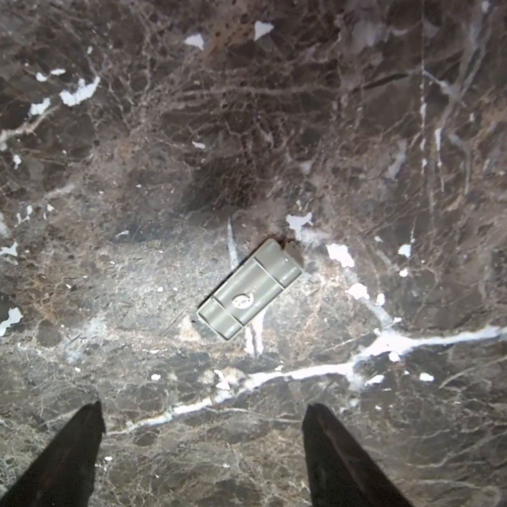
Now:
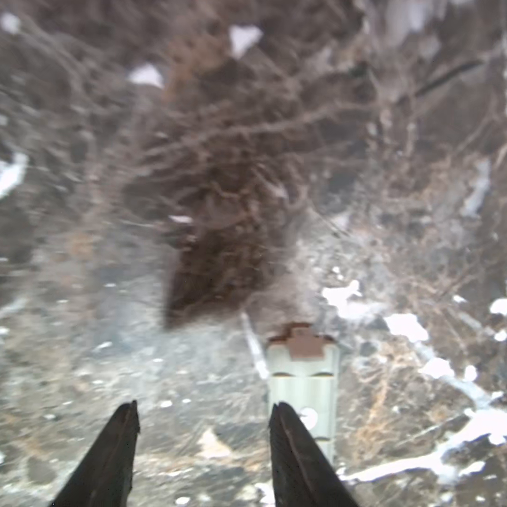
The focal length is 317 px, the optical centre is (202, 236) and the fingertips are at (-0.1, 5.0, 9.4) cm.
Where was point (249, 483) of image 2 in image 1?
[209, 368]
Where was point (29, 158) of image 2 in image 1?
[103, 81]
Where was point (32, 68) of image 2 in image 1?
[120, 20]
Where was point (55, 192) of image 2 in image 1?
[116, 109]
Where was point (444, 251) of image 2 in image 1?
[371, 202]
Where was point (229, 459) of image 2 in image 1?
[198, 345]
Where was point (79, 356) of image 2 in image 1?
[102, 239]
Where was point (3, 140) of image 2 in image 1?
[89, 65]
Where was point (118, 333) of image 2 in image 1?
[136, 225]
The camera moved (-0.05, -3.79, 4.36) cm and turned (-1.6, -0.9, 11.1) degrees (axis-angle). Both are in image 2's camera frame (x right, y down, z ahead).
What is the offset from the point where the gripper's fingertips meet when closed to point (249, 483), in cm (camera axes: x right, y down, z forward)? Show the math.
Match in image 1: (209, 368)
Lens distortion: small
With the camera's turn undone = (209, 368) rotated by (1.6, 0.9, -11.1) degrees = (238, 354)
Parallax in y = 354 - 483 = -129 px
Pixels from centre = 354 - 236 = 118 px
Depth = (focal length · move down - pixels from centre · move ahead) / parallax = (317 · (-3.79) - 118 · 4.36) / (-129) = (-1201.43 - 514.48) / (-129) = -1715.91 / (-129) = 13.3 cm
Right of the camera ≈ 2.0 cm
Down from the camera ≈ 9.7 cm
From the fingertips = (right, down, depth) - fingertips = (2.0, 9.7, 13.3) - (-0.1, 5.0, 9.4) = (2.1, 4.7, 3.9) cm
Between the fingers? no
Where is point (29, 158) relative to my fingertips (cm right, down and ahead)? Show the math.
Match in image 1: (103, 81)
Lens distortion: small, but non-square pixels can throw off triangulation
Estimated depth ≈ 10.1 cm
Right of the camera = (x - centre x) · depth / focal length = (29 - 202) · 10.1 / 317 = -5.5 cm
Down from the camera = (y - centre y) · depth / focal length = (158 - 236) · 10.1 / 317 = -2.5 cm
From the fingertips = (right, down, depth) - fingertips = (-5.5, -2.5, 10.1) - (-0.1, 5.0, 9.4) = (-5.4, -7.5, 0.7) cm
Between the fingers? no
